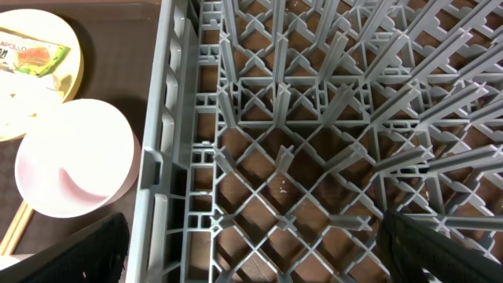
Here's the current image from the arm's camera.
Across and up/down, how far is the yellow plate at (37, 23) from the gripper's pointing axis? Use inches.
11.2 inches left / 2.8 inches up.
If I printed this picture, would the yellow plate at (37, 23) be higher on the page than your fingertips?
Yes.
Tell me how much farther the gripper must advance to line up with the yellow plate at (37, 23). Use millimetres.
296 millimetres.
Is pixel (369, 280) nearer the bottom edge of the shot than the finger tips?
Yes.
